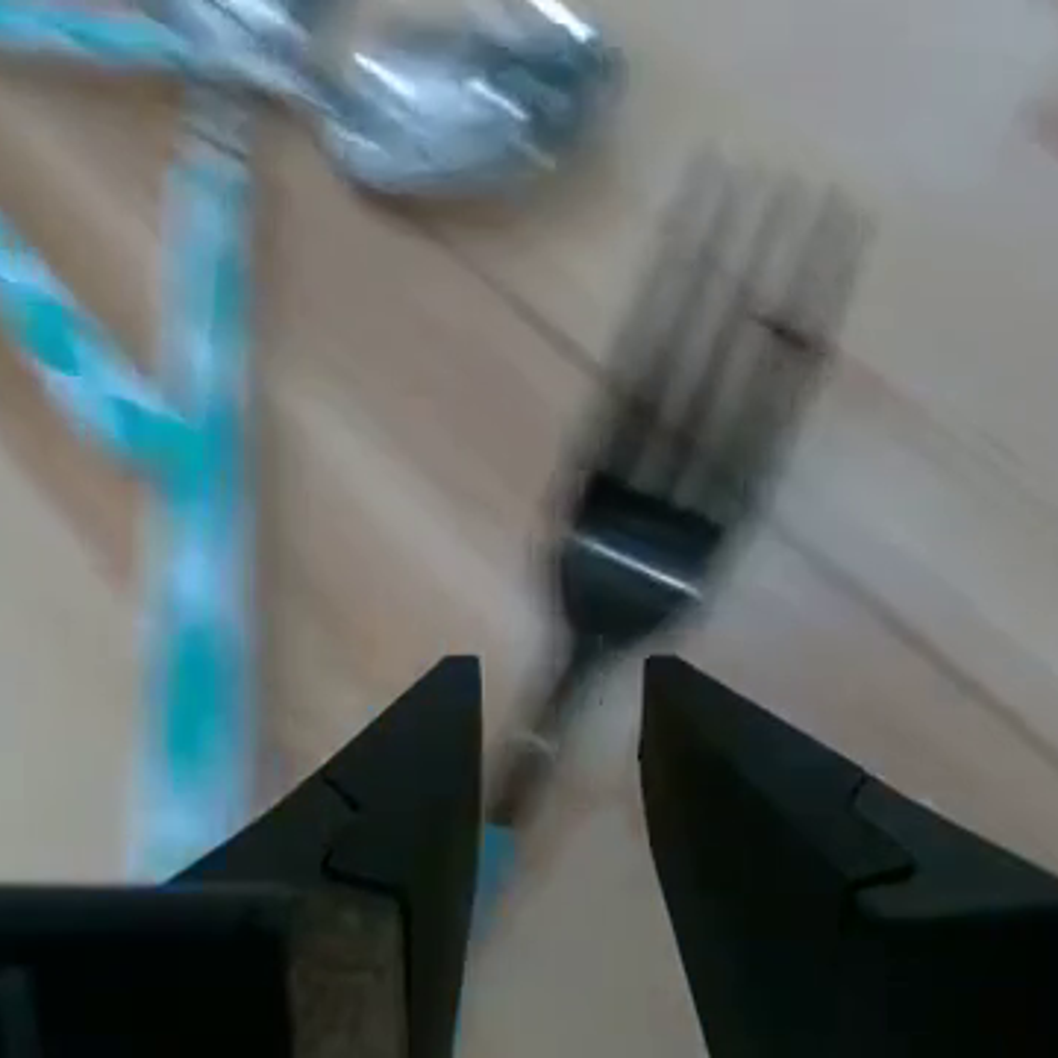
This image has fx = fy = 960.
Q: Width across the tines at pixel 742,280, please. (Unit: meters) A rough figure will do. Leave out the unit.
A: 0.03
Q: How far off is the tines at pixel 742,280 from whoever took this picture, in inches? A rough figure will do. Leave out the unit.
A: 6
